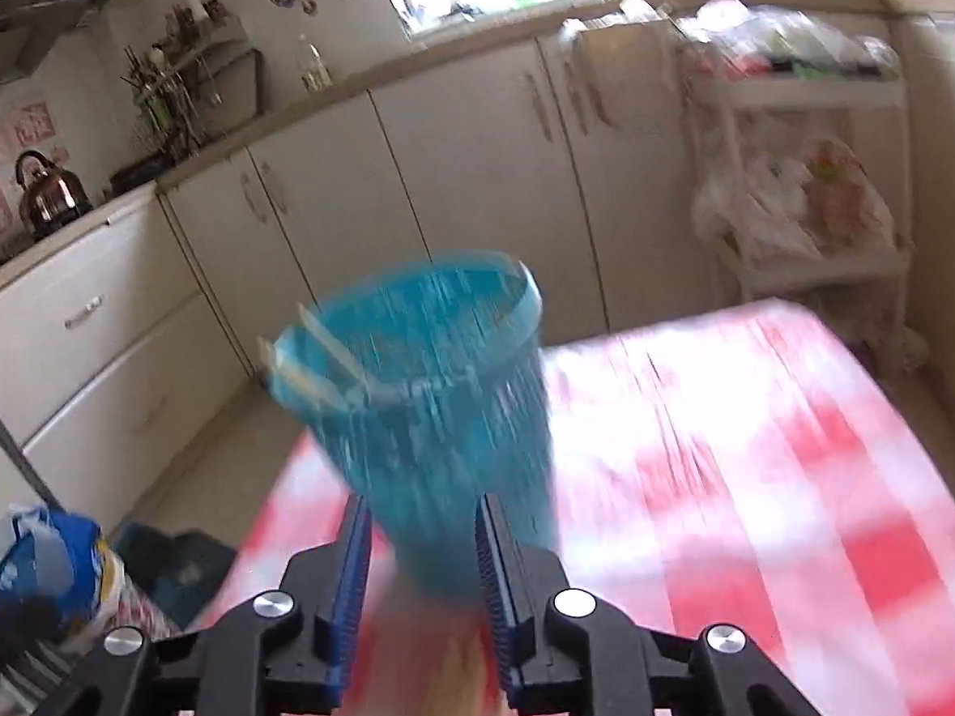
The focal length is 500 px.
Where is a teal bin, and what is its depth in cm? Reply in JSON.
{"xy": [445, 419], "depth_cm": 18.9}
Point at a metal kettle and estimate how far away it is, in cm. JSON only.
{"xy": [54, 199], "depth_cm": 114.6}
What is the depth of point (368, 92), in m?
0.93
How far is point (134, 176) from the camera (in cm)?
137.1
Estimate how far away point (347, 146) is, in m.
1.02
